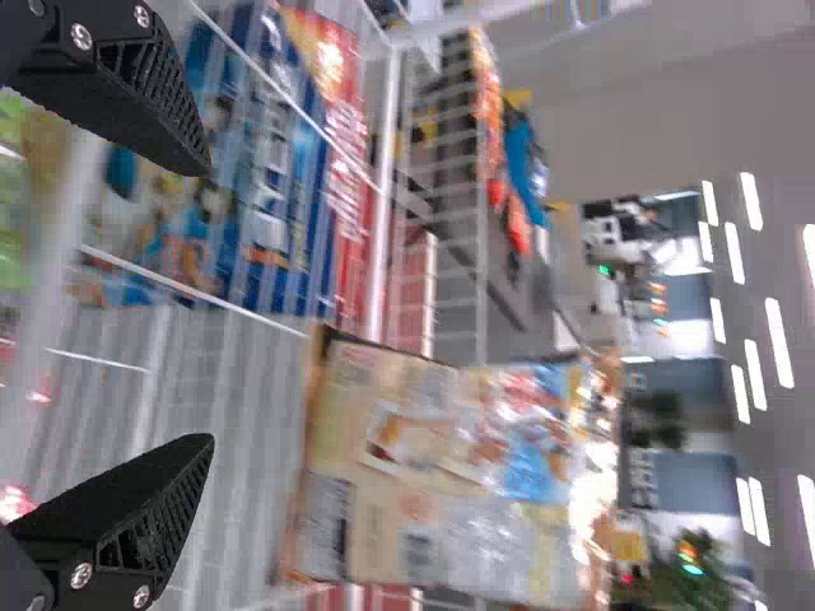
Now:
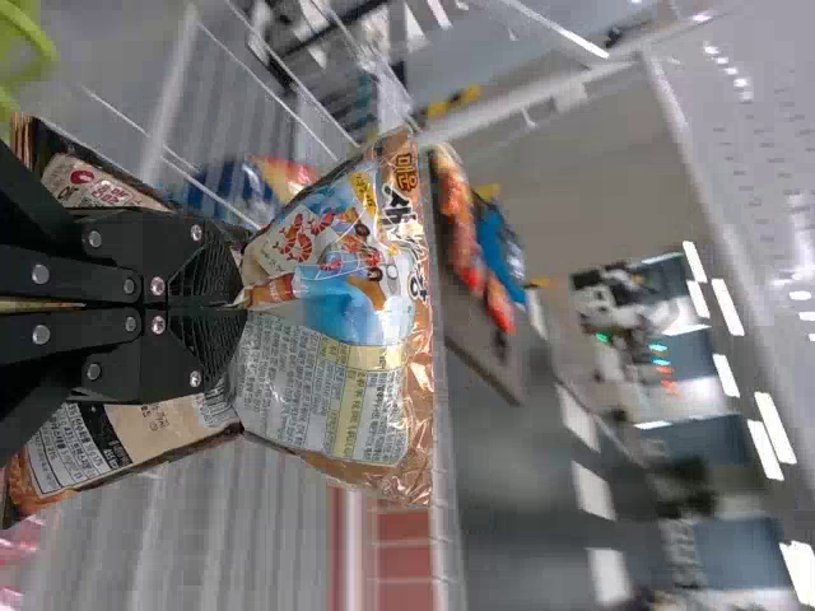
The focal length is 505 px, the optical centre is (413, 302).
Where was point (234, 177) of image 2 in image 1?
[252, 28]
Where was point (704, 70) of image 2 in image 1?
out of view
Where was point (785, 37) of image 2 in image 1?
out of view
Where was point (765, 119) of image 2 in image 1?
out of view
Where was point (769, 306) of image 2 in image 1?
out of view
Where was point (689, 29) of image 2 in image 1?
out of view
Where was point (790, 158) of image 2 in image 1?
out of view
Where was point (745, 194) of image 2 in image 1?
out of view
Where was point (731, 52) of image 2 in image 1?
out of view
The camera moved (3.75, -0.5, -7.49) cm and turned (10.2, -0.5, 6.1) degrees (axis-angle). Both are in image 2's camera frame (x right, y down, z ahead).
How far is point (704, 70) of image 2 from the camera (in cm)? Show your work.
In image 1: out of view, so can't triangulate
Depth by eye ≈ 44.8 cm
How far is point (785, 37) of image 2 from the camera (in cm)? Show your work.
In image 1: out of view, so can't triangulate
Depth by eye ≈ 42.6 cm
